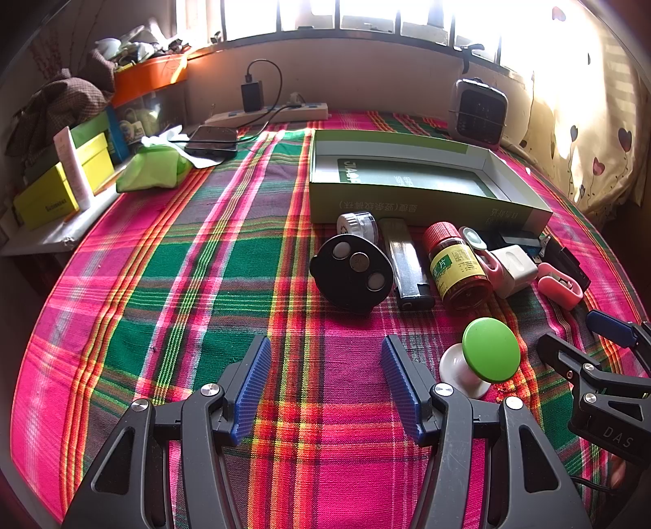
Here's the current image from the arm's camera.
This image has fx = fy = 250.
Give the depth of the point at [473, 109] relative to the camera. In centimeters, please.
approximately 32.5 centimeters
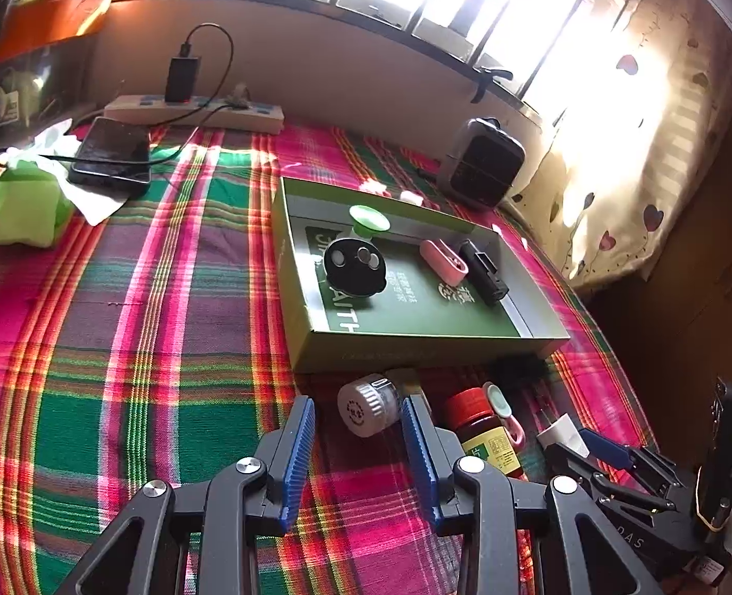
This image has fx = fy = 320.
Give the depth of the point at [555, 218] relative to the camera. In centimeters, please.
approximately 61.6 centimeters
